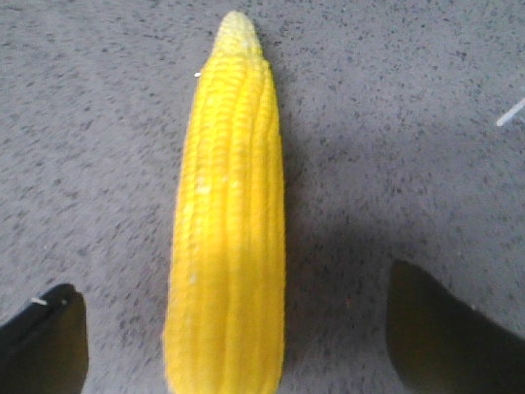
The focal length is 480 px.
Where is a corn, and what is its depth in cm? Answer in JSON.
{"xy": [224, 324], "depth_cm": 18.7}
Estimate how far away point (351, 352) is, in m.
0.228
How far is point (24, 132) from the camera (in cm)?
25.4
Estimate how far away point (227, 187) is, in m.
0.203
